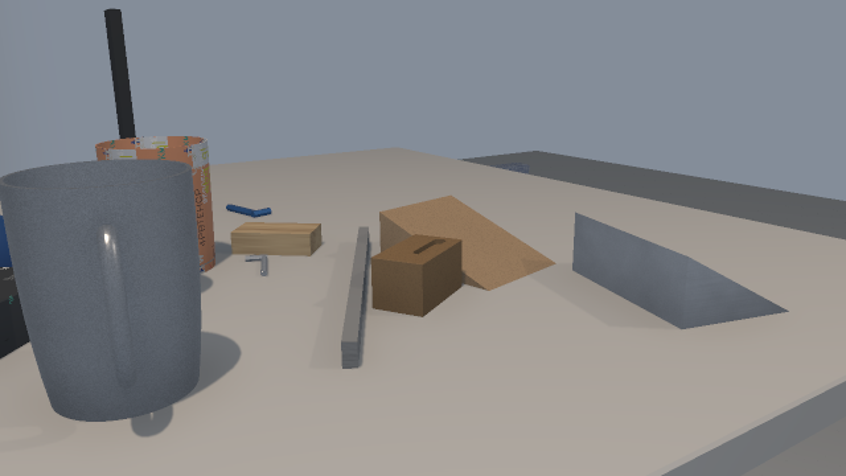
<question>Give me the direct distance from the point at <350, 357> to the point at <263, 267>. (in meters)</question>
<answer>0.22 metres</answer>
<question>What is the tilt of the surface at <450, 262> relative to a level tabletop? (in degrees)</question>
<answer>90°</answer>
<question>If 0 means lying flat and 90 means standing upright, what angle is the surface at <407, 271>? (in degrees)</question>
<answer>90°</answer>
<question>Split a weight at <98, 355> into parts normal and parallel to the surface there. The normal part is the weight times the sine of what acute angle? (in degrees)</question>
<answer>4°</answer>
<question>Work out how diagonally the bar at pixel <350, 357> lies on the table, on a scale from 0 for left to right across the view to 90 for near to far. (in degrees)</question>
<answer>87°</answer>
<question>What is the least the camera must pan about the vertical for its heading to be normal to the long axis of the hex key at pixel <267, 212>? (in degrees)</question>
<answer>42°</answer>
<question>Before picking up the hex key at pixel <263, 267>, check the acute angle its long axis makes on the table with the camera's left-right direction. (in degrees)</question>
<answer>78°</answer>
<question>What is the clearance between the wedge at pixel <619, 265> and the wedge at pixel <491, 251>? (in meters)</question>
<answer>0.02 metres</answer>
